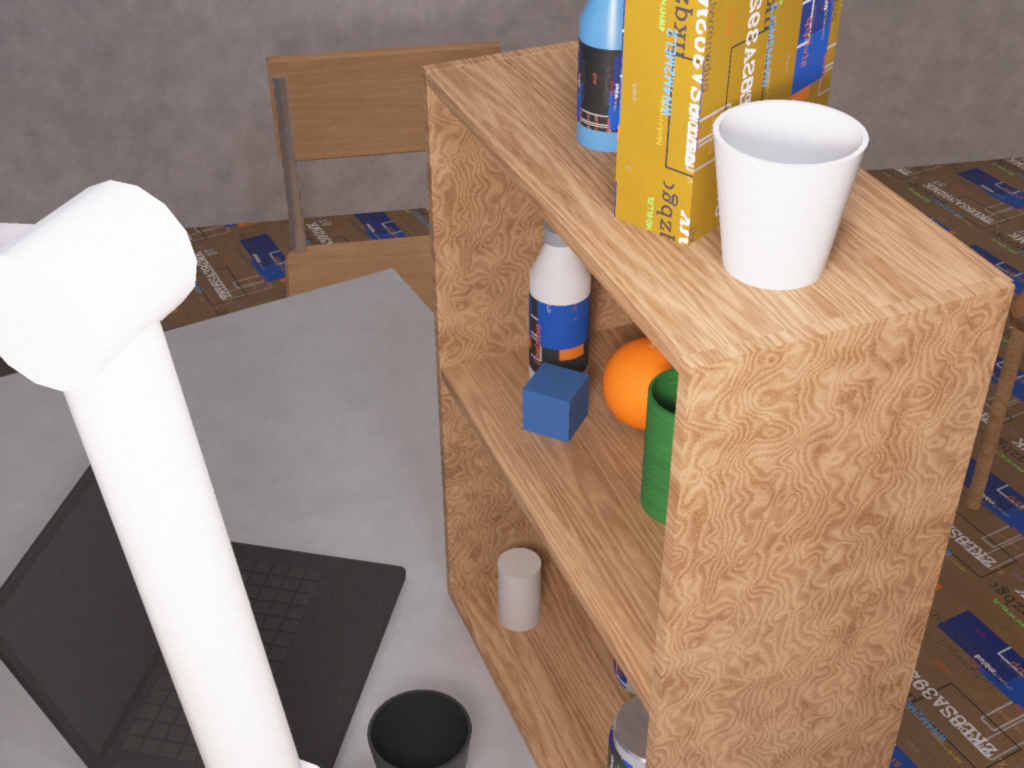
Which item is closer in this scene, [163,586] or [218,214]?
[163,586]

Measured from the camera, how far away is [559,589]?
1386 mm

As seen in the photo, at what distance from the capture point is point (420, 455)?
1.584m

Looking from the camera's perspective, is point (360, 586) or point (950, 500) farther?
point (360, 586)

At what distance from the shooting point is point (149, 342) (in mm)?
688

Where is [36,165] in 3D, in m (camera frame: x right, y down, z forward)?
(-1.225, -0.563, 3.372)

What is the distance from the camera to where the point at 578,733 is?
4.050 ft

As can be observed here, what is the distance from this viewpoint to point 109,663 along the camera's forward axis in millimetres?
1243

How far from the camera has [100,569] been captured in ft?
4.119

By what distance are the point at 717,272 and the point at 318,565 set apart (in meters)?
0.755

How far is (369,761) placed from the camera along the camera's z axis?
48.17 inches

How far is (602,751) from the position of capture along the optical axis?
1.218 m

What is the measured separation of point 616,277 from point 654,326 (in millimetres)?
56

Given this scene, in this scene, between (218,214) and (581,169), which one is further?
(218,214)

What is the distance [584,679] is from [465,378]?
32.9 cm

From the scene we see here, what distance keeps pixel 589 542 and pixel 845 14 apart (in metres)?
2.835

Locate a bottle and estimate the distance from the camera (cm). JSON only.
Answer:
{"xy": [558, 307], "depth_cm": 112.6}

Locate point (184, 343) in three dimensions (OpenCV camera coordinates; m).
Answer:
(-0.445, -0.055, 1.779)

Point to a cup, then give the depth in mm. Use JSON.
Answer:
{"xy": [780, 199], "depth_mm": 731}
